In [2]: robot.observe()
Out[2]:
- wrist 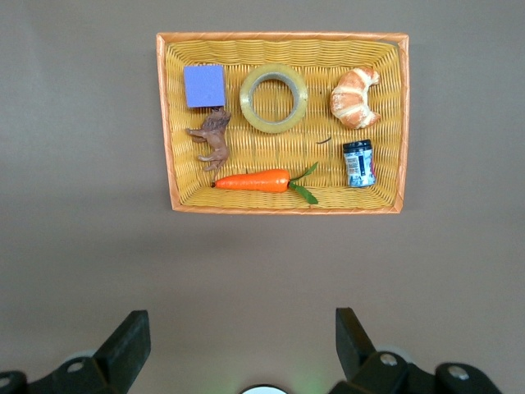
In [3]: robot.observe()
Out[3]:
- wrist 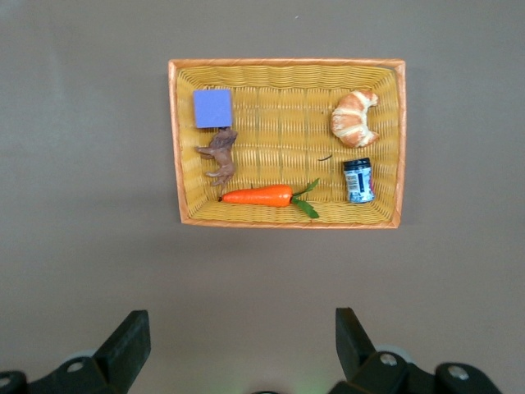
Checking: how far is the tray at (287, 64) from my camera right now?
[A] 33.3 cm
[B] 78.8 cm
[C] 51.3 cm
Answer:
[C]
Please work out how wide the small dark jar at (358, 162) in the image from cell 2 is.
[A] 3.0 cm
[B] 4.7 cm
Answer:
[B]
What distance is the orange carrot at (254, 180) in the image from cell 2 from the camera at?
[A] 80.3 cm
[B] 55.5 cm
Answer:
[B]
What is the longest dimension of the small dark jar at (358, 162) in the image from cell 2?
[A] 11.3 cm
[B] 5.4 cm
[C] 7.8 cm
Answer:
[C]
